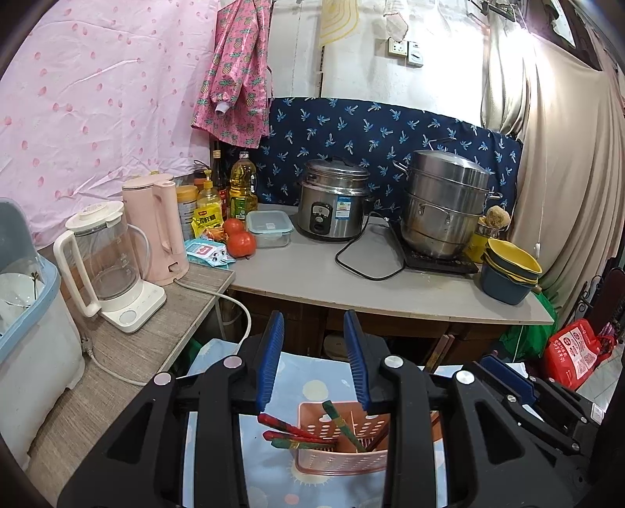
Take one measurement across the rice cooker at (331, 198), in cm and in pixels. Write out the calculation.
Real span ≈ 24.4 cm
Endpoints: (300, 195), (370, 202)
Apparent span = sqrt((370 - 300)^2 + (202 - 195)^2) = 70 px
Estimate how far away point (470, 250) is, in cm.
80.3
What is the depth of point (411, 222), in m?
0.722
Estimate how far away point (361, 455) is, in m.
0.171
